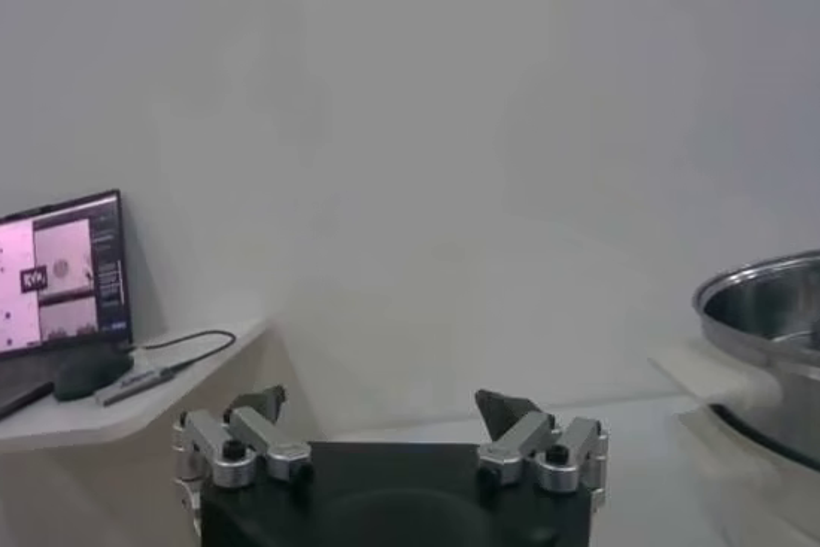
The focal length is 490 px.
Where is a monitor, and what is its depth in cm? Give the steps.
Location: (38, 261)
Edges: (28, 212), (46, 347)
Size in pixels = √((46 - 28)² + (347 - 212)²) = 136 px
Real size ≈ 23.8 cm
Depth = focal length · real size / size in pixels = 490 · 23.8 / 136 = 85.8 cm
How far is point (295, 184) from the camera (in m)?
0.755
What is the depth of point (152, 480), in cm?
88.2
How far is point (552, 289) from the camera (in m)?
0.691
